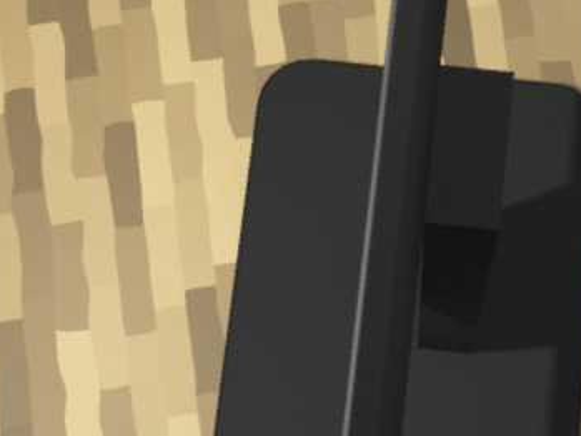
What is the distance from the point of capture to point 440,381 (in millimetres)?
872

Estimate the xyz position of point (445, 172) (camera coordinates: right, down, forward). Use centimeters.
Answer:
(5.2, -1.5, 61.7)

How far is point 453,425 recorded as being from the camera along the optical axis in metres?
0.867

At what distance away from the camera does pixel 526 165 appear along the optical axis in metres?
0.893

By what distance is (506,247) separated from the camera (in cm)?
88.4

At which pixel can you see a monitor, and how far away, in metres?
(308, 253), 0.889 metres

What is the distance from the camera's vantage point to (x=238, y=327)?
2.898ft

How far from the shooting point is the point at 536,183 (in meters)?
0.890

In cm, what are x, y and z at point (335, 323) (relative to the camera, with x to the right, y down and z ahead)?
(2.1, 5.0, 88.1)

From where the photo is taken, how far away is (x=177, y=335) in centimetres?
89.4

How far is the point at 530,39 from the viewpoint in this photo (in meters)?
0.917
